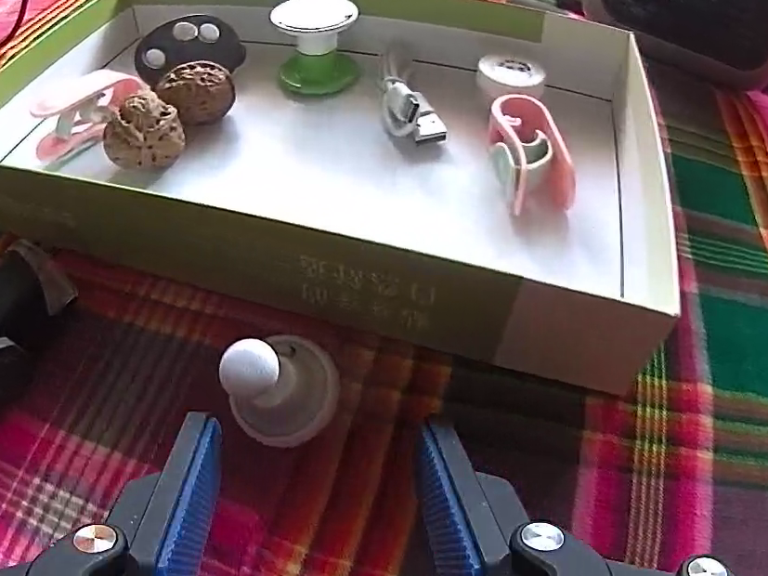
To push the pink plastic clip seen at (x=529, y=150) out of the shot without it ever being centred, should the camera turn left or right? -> Left.
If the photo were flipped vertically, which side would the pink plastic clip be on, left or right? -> Right.
